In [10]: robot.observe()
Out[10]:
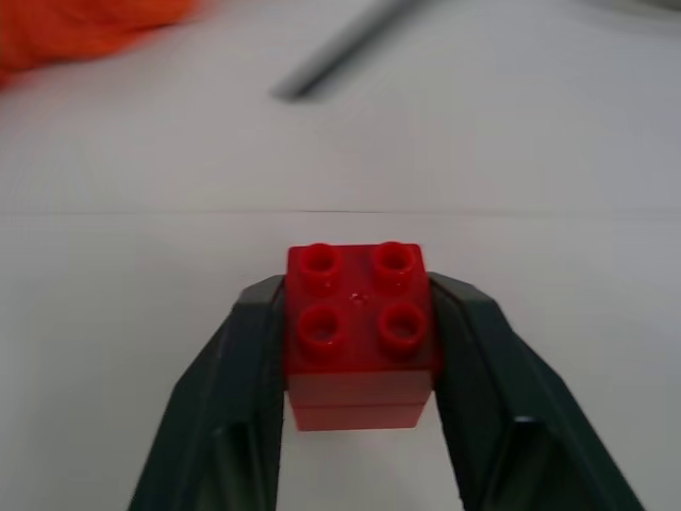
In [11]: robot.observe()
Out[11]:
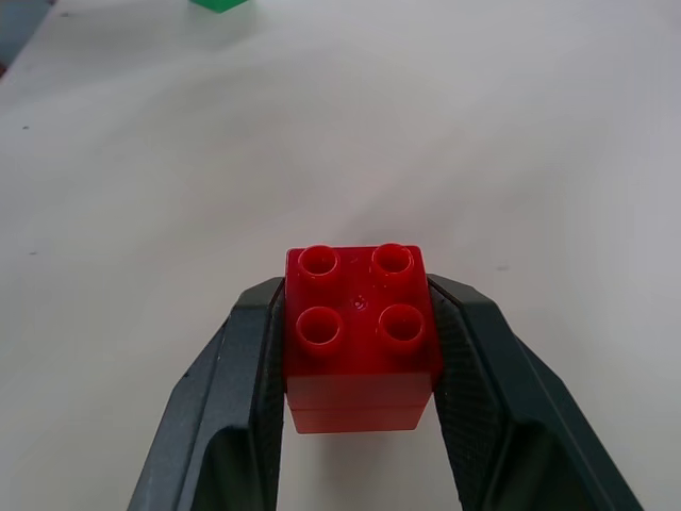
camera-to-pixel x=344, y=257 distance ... 9.1 centimetres
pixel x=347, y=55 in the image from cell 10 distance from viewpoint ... 26.0 centimetres
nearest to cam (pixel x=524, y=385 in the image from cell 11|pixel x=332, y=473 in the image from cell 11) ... pixel x=524, y=385 in the image from cell 11
